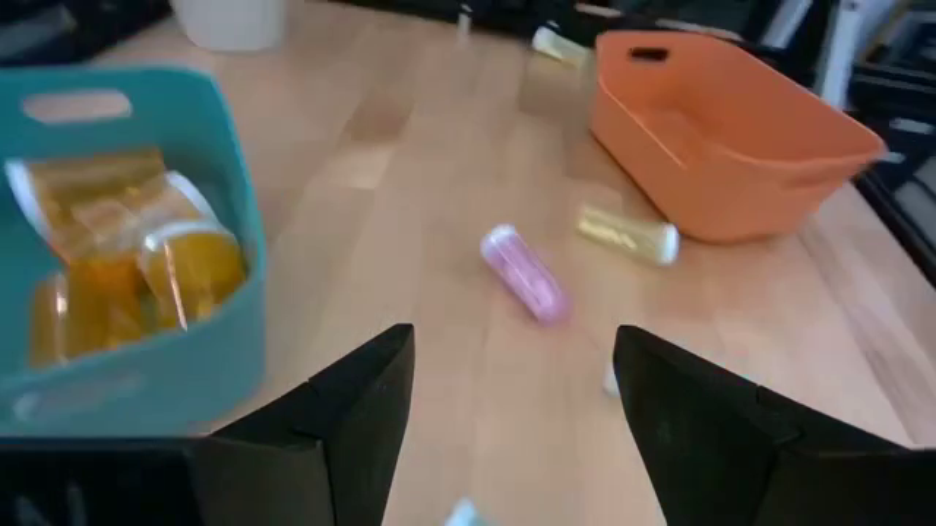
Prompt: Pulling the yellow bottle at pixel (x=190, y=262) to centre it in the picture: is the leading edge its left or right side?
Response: right

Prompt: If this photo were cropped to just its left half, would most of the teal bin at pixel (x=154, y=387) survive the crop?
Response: yes

